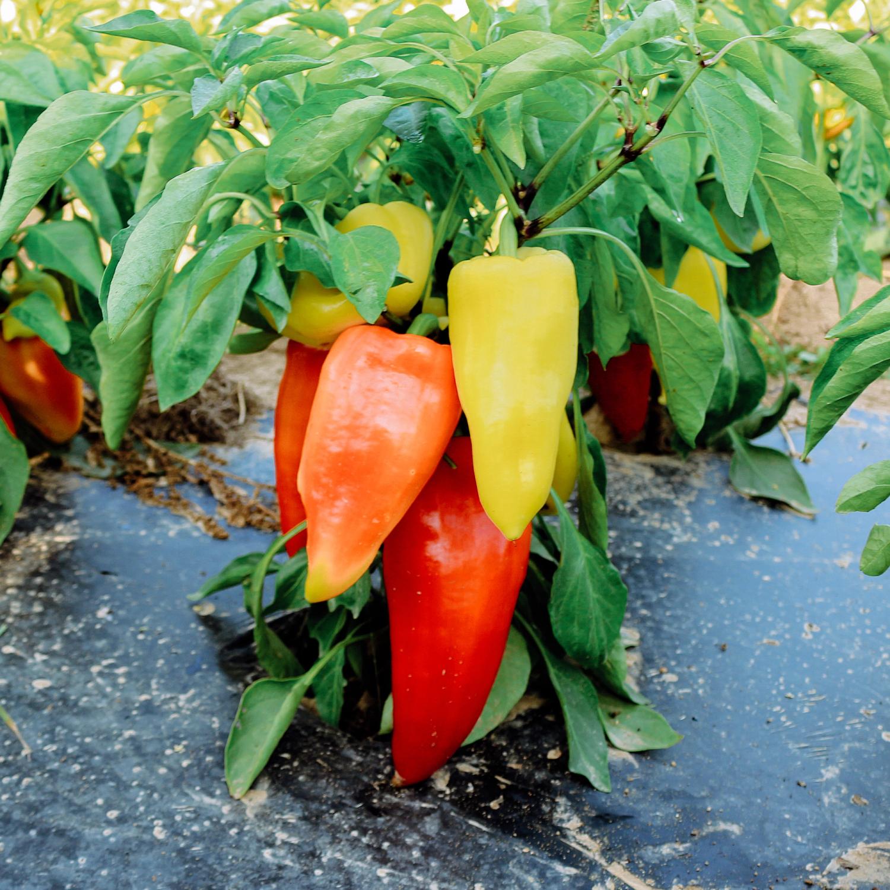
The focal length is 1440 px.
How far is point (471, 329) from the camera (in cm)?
58.0
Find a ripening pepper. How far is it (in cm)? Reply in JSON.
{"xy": [448, 613], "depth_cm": 63.2}
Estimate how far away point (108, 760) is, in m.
0.671
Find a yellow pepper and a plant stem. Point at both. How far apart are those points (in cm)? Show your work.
Yellow pepper: at (514, 373), depth ~ 57.2 cm
Plant stem: at (619, 158), depth ~ 56.5 cm
Difference across the image ~ 9.4 cm
Depth difference = 57.2 - 56.5 = 0.7 cm
Straight-line distance = sqrt(difference across the image**2 + depth difference**2) = sqrt(9.4**2 + 0.7**2) = 9.4 cm
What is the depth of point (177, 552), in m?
0.871
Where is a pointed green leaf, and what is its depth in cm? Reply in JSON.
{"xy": [505, 687], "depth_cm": 70.6}
